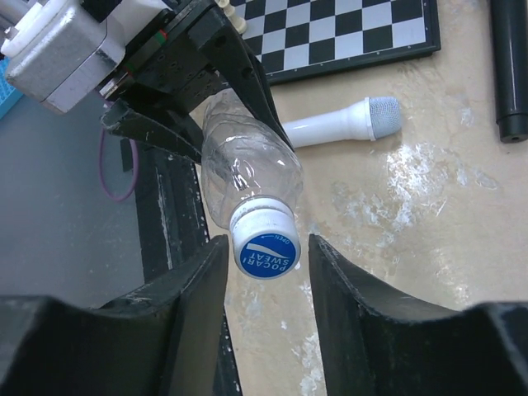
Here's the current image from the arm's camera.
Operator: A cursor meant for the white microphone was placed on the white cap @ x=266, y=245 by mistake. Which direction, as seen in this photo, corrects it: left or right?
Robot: right
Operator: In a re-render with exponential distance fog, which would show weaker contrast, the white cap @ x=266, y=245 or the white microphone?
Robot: the white microphone
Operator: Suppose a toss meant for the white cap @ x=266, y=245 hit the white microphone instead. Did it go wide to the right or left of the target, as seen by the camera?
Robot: right
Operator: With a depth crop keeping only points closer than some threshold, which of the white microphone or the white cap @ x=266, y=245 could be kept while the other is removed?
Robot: the white cap
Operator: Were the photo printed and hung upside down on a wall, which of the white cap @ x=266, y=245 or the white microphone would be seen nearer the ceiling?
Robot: the white cap
